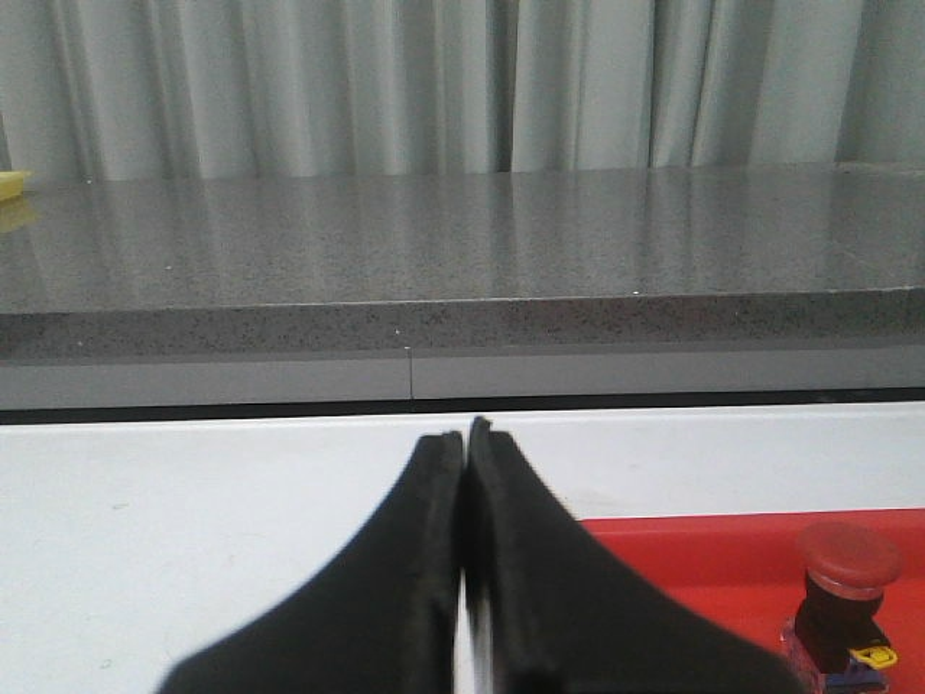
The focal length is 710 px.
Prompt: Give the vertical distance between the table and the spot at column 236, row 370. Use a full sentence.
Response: Measured up from the table, the spot at column 236, row 370 is at 1.5 inches.

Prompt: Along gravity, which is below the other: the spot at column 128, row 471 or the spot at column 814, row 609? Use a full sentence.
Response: Of the spot at column 128, row 471 and the spot at column 814, row 609, the spot at column 128, row 471 is lower.

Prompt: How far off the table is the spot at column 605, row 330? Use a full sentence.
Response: Relative to the table, the height of the spot at column 605, row 330 is 2.7 inches.

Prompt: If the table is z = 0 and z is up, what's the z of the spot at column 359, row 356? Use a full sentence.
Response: Measured up from the table, the spot at column 359, row 356 is at 1.9 inches.

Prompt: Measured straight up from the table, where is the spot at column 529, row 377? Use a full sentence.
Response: Relative to the table, the height of the spot at column 529, row 377 is 1.0 inches.

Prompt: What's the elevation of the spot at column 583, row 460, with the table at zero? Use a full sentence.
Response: The spot at column 583, row 460 is 0.0 inches above the table.

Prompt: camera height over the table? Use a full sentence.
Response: The lens's height over the table is 10.9 inches.

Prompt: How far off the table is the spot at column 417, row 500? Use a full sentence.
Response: Measured up from the table, the spot at column 417, row 500 is at 8.6 inches.

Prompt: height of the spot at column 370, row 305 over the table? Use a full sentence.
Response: Measured up from the table, the spot at column 370, row 305 is at 3.7 inches.

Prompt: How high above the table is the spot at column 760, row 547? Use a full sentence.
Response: Relative to the table, the height of the spot at column 760, row 547 is 0.9 inches.

